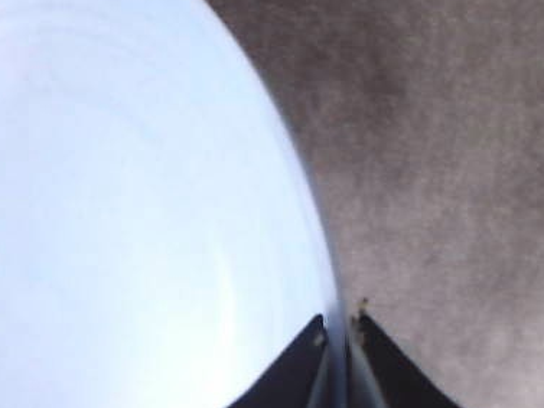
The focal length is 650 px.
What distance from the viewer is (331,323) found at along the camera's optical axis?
120mm

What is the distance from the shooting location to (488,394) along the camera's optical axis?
208 millimetres

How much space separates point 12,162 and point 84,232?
1.15 inches

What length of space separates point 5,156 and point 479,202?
0.14 m

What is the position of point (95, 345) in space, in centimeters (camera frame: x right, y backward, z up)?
(-4.8, -18.7, -3.9)

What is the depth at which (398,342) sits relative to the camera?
22.4cm

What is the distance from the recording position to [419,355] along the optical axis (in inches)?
8.69

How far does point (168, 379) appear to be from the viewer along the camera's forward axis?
0.579 feet

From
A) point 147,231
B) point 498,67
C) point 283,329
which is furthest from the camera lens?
point 498,67

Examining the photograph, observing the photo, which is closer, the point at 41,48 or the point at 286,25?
the point at 41,48

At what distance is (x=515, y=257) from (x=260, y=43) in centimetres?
12.3

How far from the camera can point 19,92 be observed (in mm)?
183

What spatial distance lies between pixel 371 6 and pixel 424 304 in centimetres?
10.5

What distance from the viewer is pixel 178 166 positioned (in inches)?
6.52

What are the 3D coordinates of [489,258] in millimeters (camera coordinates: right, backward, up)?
(71, -206, -18)

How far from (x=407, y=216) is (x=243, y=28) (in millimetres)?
98

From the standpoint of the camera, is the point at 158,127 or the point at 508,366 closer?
the point at 158,127

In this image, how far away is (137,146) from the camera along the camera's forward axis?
17.0 centimetres

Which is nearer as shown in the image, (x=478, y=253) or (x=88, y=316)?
(x=88, y=316)

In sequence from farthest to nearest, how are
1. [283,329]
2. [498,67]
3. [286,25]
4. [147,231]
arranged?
[286,25] → [498,67] → [147,231] → [283,329]

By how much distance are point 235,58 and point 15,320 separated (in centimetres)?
11.0

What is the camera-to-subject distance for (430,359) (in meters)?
0.22

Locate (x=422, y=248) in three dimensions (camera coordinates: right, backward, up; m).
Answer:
(0.051, -0.218, -0.015)
